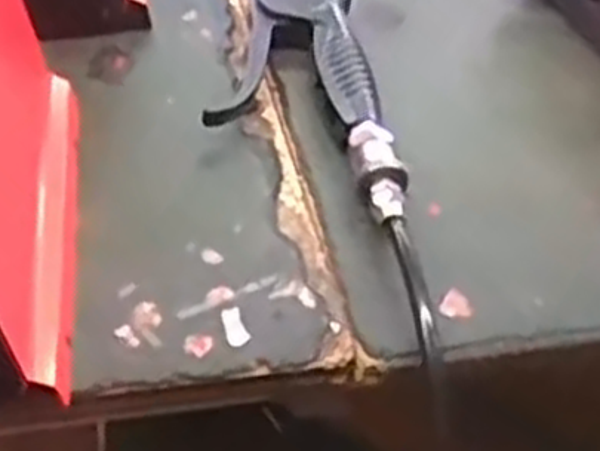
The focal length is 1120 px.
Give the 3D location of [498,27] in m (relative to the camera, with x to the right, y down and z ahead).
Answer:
(0.104, -0.104, 0.589)

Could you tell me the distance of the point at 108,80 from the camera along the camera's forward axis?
53.3cm

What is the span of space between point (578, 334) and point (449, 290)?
0.055 meters

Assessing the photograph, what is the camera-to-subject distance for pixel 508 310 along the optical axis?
0.465m

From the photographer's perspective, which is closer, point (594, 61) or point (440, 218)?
point (440, 218)

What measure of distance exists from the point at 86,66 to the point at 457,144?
0.597 feet

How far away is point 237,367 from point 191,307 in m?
0.032

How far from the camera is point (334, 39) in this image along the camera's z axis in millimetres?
543

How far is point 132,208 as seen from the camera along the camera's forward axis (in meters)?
0.481

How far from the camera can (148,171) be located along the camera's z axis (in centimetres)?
49.9

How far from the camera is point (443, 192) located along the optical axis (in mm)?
504

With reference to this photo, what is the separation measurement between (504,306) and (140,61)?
0.212 m

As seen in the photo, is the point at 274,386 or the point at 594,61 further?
the point at 594,61

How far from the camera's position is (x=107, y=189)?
48.4cm

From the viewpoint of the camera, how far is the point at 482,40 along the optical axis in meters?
0.584

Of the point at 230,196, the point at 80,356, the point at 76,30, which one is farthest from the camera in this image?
the point at 76,30

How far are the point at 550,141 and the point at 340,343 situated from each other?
164 mm

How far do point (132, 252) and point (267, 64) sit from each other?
139mm

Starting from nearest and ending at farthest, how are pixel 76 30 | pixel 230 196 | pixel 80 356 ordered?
1. pixel 80 356
2. pixel 230 196
3. pixel 76 30

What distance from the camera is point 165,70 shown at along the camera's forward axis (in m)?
0.542

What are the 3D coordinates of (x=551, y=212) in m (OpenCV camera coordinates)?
(0.114, -0.006, 0.510)

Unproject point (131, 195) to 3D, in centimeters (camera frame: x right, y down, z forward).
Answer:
(-7.4, -1.3, 48.6)

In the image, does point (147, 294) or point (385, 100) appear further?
point (385, 100)
